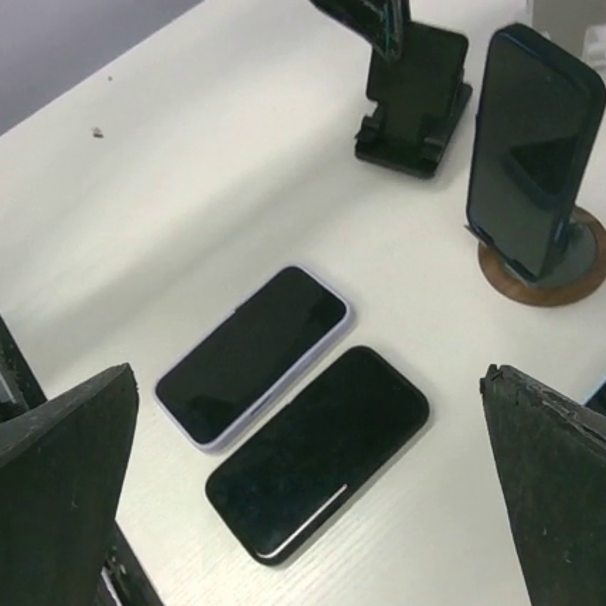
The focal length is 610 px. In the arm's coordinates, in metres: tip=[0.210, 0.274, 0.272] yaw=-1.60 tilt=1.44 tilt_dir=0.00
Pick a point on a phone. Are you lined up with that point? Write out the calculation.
Phone: pixel (531, 138)
Going straight down, the gripper lands at: (401, 558)
Offset right in the picture: about 0.095 m
Offset up in the picture: about 0.187 m
Picture right, in the arm's axes = (cos(yaw), sin(yaw)) = (cos(-1.60), sin(-1.60)) = (-0.029, -1.000)
Picture up, in the arm's axes = (-sin(yaw), cos(yaw)) = (1.000, -0.029)
Move = offset right * picture right + offset up * picture up = 0.095 * (-0.029, -1.000) + 0.187 * (1.000, -0.029) = (0.184, -0.100) m
New position = tip + move = (0.210, 0.274) + (0.184, -0.100) = (0.394, 0.174) m
Length of the move = sqrt(0.184^2 + (-0.100)^2) = 0.209 m
Lined up (within 0.02 m)? 0.209 >= 0.02, so no
